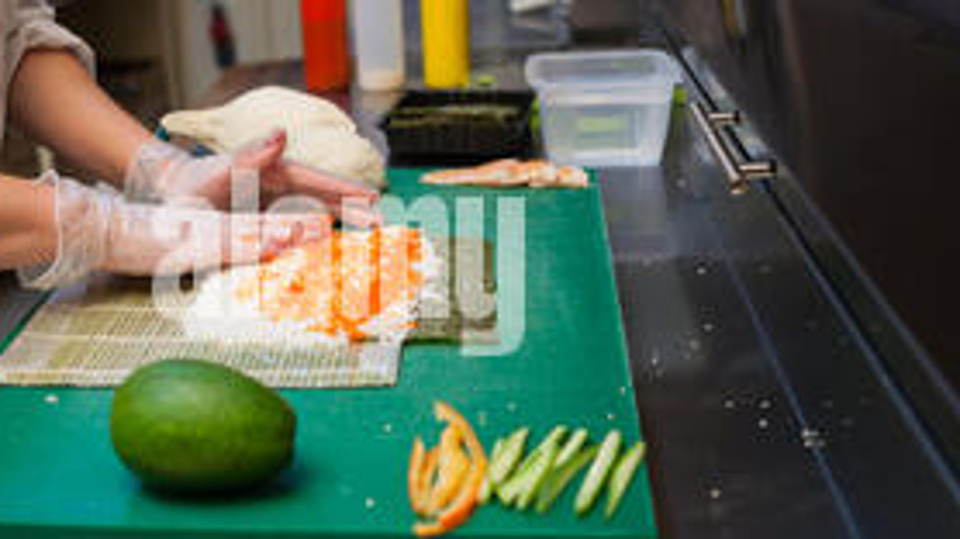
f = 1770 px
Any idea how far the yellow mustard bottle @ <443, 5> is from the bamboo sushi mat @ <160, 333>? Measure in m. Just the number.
0.700
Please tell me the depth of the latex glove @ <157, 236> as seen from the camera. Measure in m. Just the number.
1.126
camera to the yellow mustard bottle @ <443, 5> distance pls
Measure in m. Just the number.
1.682
